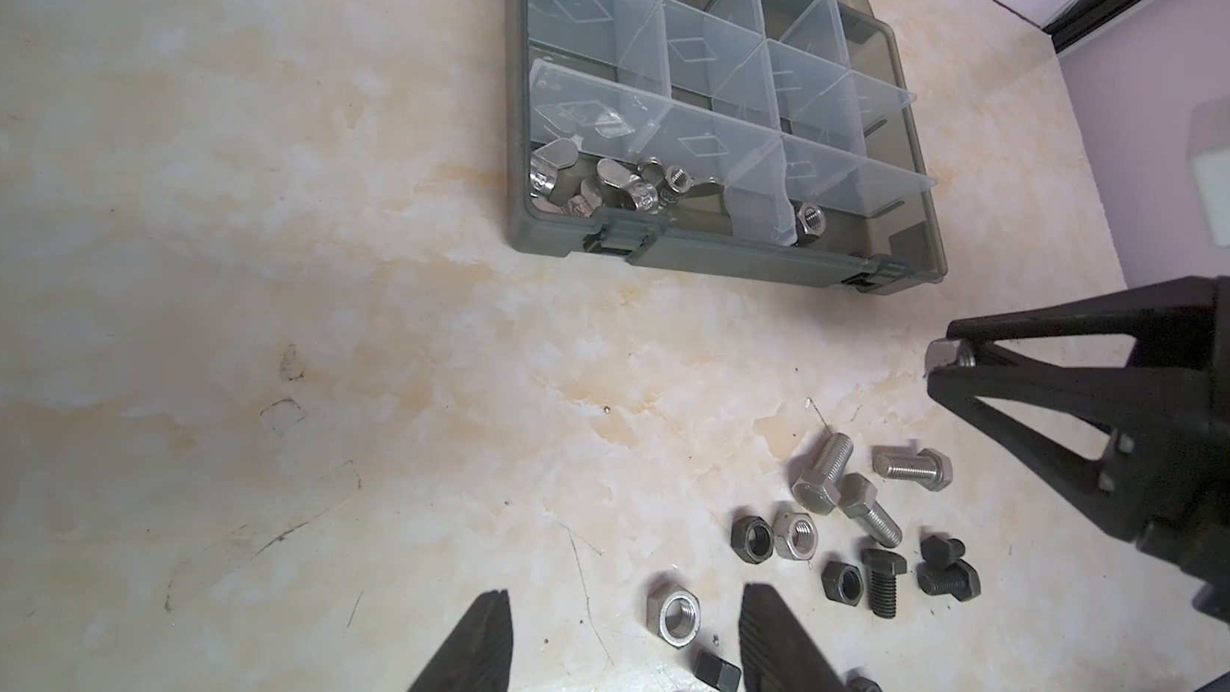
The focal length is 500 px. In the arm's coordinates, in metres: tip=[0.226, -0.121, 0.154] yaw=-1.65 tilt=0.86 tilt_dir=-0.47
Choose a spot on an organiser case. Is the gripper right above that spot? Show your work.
Organiser case: at (735, 258)
Going straight down, the gripper lands at: (482, 559)
Offset right in the picture ≈ 0.121 m
Offset up in the picture ≈ 0.143 m
Picture right, in the arm's axes = (cos(yaw), sin(yaw)) = (cos(-1.65), sin(-1.65)) = (-0.079, -0.997)
Picture up, in the arm's axes = (-sin(yaw), cos(yaw)) = (0.997, -0.079)
Move = offset right × picture right + offset up × picture up = 0.121 × (-0.079, -0.997) + 0.143 × (0.997, -0.079) = (0.133, -0.132) m
New position = tip + move = (0.226, -0.121) + (0.133, -0.132) = (0.359, -0.253) m
Distance to move = √(0.133² + (-0.132)²) = 0.187 m
Lined up (within 0.02 m)? 0.187 ≥ 0.02, so no
